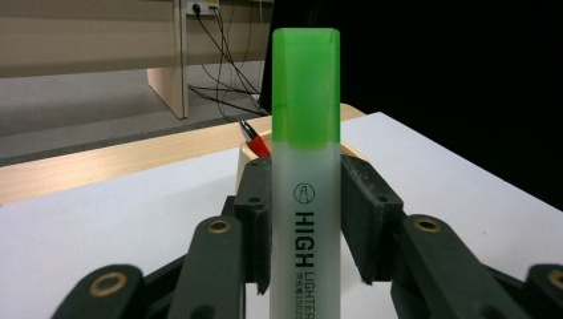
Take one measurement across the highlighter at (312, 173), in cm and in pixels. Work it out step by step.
Actual span ≈ 2.1 cm
Edge pixels: (272, 173), (339, 173)
Span in pixels = 339 - 272 = 67 px
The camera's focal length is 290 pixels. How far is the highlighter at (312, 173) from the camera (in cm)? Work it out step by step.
Distance = focal length * actual span / span in pixels = 290 * 2.1 / 67 = 9.1 cm
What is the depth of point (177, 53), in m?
1.52
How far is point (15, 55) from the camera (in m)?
1.15
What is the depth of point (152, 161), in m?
0.39
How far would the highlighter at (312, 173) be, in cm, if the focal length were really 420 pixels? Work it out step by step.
Distance = focal length * actual span / span in pixels = 420 * 2.1 / 67 = 13.2 cm
